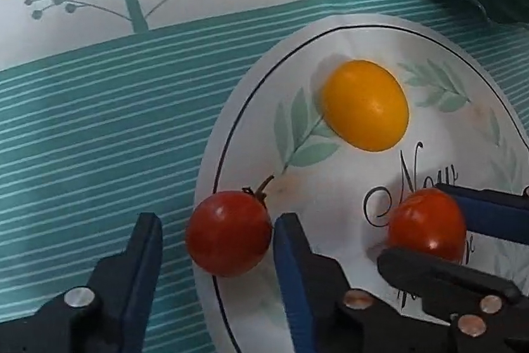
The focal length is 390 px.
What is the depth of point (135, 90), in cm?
14.6
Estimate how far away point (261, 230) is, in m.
0.12
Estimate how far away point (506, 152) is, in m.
0.17
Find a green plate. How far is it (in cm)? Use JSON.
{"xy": [524, 8], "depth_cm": 19.1}
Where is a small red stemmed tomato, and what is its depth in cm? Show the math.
Position in the image: (227, 233)
Endpoints: (227, 277), (229, 190)
Size in pixels = √((229 − 227)² + (277 − 190)²) = 87 px
Physical size ≈ 2.8 cm
Distance from the camera = focal length × physical size / size in pixels = 390 × 2.8 / 87 = 12.6 cm
